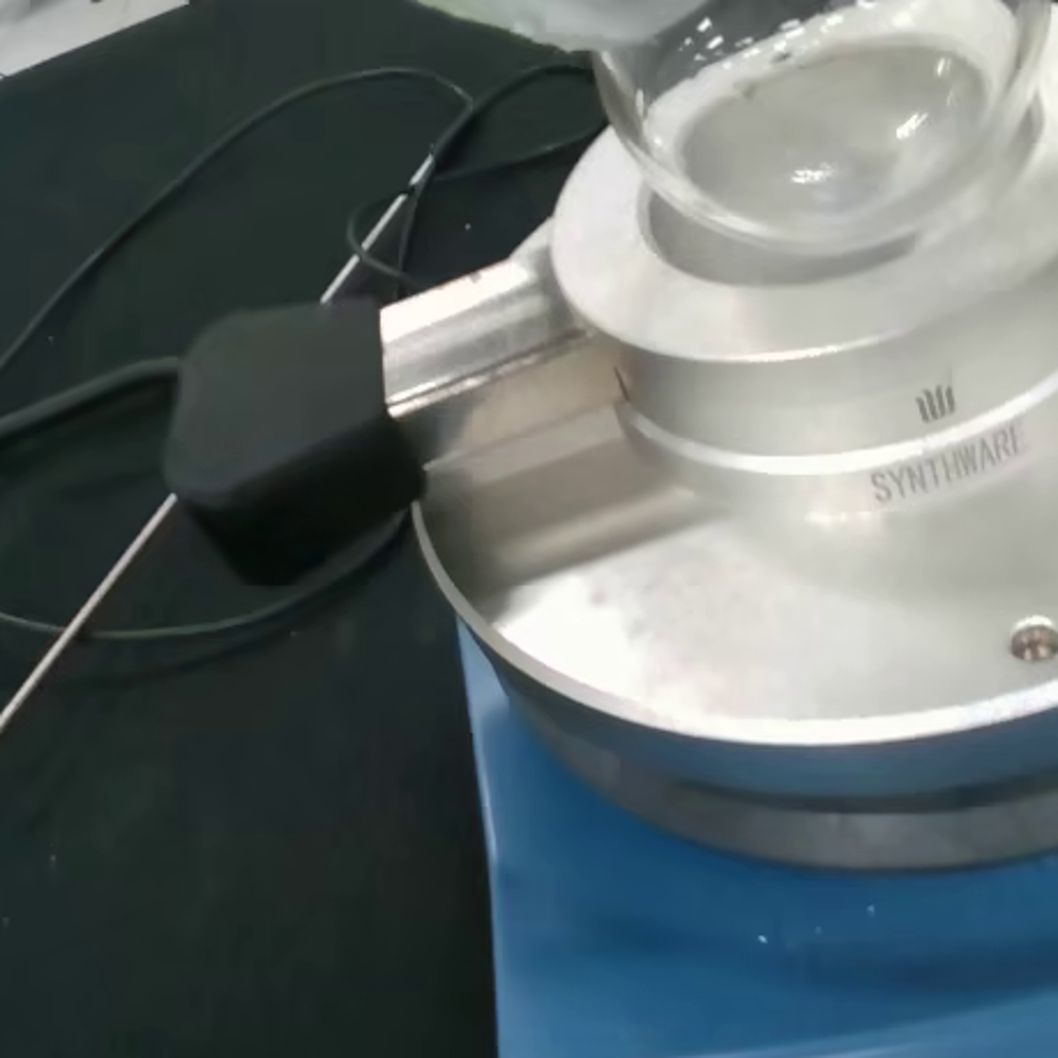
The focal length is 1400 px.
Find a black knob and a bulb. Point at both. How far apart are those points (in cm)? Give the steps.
Black knob: at (286, 434), depth ≈ 18.5 cm
Bulb: at (817, 100), depth ≈ 17.8 cm
Difference in the image plane ≈ 8.0 cm
Depth difference = 18.5 - 17.8 = 0.7 cm
Straight-line distance = sqrt(difference in the image plane^2 + depth difference^2) = sqrt(8.0^2 + 0.7^2) = 8.0 cm
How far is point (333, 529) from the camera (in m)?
0.19
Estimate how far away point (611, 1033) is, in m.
0.17
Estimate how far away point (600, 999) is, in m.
0.18
